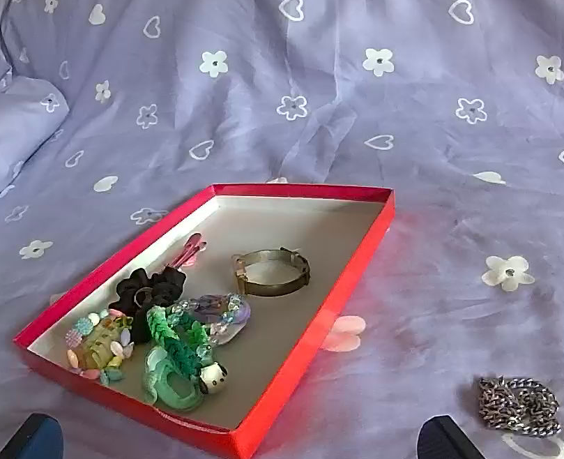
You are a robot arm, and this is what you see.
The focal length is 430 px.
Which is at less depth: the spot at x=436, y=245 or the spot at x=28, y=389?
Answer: the spot at x=28, y=389
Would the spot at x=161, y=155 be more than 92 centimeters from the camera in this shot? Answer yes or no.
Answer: No.
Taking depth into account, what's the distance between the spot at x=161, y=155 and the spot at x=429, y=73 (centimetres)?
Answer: roughly 39.4 centimeters
